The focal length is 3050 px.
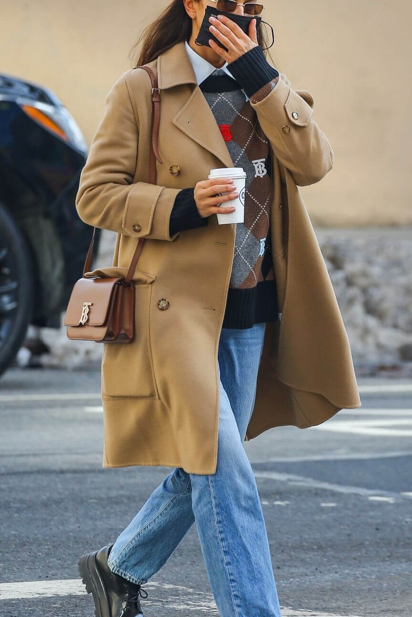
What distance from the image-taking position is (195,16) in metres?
7.51

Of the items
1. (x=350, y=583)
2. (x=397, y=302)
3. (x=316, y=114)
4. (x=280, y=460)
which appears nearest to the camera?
(x=350, y=583)

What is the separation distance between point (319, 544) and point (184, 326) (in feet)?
10.9

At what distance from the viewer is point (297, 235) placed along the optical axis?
7488mm

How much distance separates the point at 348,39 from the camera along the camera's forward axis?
3922 cm

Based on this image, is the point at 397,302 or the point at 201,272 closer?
the point at 201,272

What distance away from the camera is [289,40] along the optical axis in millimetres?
39003

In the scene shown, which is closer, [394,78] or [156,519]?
[156,519]

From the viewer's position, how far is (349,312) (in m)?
23.6

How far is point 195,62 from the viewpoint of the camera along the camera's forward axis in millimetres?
7489

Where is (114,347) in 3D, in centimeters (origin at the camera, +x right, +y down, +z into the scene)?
(-22, 9, 735)

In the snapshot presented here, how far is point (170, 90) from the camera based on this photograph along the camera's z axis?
740 centimetres

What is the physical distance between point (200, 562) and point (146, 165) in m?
2.64

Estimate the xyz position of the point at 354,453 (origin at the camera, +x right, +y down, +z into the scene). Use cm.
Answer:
(69, 67, 1418)

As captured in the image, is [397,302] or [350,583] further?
[397,302]

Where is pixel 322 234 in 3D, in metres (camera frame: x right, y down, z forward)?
(1.40, -0.89, 36.53)

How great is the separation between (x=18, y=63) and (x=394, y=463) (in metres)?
25.1

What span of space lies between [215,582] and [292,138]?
3.52 feet

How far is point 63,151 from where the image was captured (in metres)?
17.2

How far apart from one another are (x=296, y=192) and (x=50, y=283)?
33.7 feet

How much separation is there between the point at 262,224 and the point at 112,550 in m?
0.95

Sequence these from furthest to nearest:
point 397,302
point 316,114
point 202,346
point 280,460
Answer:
1. point 316,114
2. point 397,302
3. point 280,460
4. point 202,346

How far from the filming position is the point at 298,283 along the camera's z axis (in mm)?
7539
